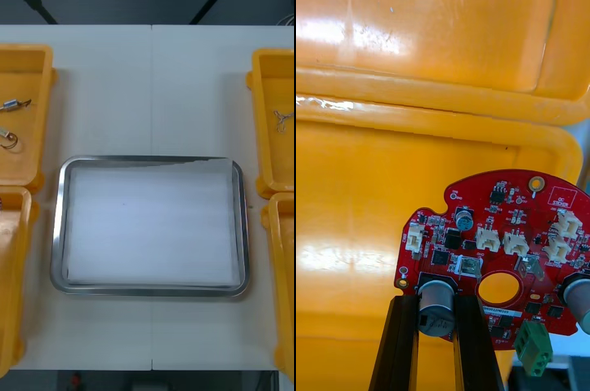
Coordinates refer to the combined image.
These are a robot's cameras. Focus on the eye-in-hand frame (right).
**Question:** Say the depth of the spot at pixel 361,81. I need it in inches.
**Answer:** 5.3 inches

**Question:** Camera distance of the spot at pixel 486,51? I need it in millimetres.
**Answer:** 190 millimetres

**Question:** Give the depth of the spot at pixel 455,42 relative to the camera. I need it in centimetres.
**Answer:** 18.7 centimetres

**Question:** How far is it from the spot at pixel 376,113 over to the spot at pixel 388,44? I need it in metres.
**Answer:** 0.082 metres

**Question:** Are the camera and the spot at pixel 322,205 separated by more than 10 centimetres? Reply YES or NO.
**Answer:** YES

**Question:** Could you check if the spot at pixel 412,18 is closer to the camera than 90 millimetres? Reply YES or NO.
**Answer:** NO

